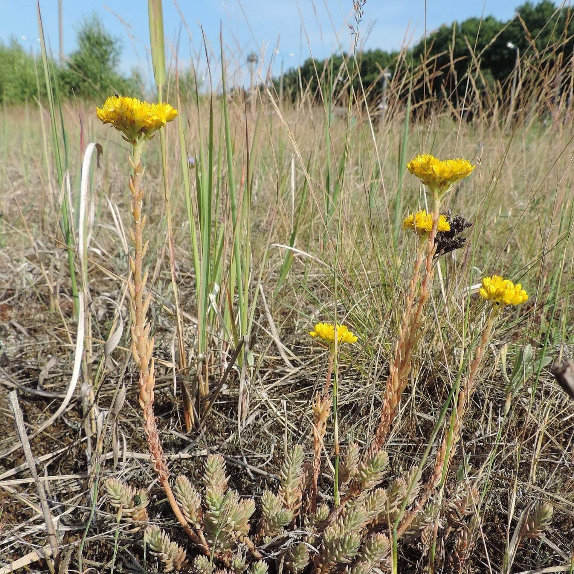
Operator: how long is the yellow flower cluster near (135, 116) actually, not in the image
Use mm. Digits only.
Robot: 32
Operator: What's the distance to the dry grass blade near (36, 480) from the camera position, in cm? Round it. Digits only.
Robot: 26
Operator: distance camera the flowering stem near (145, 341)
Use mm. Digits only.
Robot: 235
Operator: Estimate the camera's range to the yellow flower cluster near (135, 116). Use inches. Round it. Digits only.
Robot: 9
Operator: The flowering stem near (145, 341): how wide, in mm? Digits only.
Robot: 8
